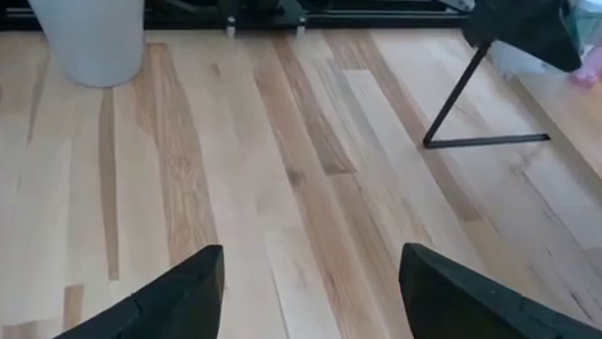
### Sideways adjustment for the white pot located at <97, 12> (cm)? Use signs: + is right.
-18.8

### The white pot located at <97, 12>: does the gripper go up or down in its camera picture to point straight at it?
up

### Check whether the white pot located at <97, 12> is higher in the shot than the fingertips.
yes

